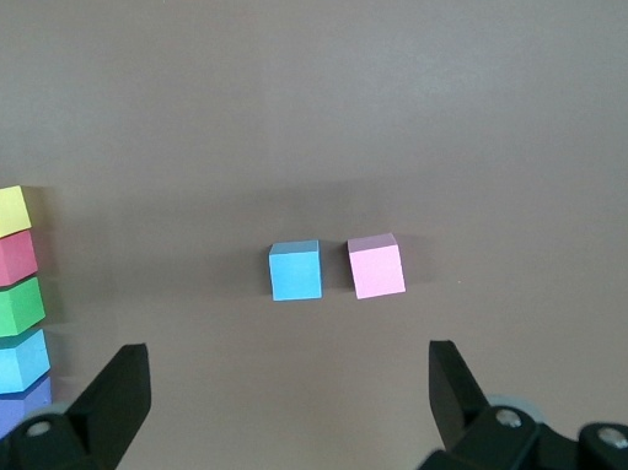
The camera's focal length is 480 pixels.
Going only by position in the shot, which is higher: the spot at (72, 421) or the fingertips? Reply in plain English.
The fingertips are higher in the shot.
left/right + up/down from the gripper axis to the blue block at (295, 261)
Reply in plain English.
The in-plane displacement from the gripper axis to the blue block at (295, 261) amounts to 17 millimetres to the left and 93 millimetres down.
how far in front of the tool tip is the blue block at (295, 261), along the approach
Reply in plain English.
The along-axis distance from the fingertips to the blue block at (295, 261) works out to 416 millimetres.
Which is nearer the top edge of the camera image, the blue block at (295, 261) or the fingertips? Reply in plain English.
The blue block at (295, 261) is closer to the top edge than the fingertips.
